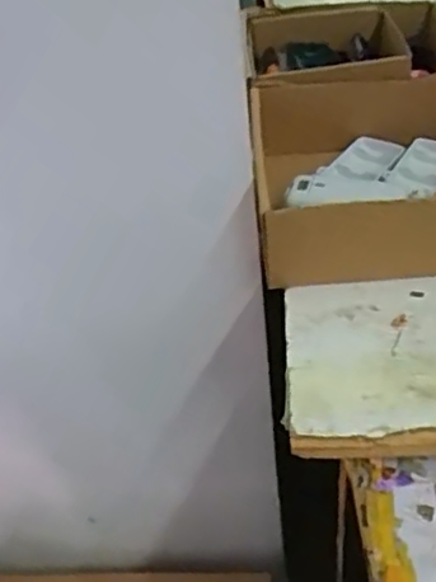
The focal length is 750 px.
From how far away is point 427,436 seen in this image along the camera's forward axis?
43.5cm

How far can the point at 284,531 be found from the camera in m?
0.853

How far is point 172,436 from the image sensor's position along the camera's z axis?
28.57 inches

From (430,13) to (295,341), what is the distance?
1.385 feet

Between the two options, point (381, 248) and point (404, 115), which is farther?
point (404, 115)

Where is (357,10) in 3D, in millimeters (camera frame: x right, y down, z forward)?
(143, -284, 755)

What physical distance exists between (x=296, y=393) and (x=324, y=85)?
306 mm

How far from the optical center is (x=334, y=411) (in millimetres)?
455

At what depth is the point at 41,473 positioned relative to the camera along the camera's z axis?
0.752 metres

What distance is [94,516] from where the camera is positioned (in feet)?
2.647

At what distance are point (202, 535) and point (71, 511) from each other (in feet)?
0.482

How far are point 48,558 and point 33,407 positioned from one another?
0.810ft

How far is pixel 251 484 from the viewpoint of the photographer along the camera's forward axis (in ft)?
2.555

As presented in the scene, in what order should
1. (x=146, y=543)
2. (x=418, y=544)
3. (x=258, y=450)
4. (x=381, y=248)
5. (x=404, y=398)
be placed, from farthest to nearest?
(x=146, y=543)
(x=258, y=450)
(x=381, y=248)
(x=404, y=398)
(x=418, y=544)

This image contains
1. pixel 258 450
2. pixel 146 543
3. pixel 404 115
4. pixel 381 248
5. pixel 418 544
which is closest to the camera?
pixel 418 544

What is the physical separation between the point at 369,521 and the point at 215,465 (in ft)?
1.156

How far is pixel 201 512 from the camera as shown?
80.8cm

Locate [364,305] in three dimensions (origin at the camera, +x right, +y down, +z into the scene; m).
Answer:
(0.104, 0.011, 0.523)

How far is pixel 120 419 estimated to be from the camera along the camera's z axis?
2.325 feet

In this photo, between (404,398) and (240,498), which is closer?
(404,398)

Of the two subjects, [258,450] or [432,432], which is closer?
[432,432]

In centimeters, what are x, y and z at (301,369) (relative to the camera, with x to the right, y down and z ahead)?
(5.5, 5.1, 48.4)

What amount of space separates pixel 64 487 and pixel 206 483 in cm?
14.3
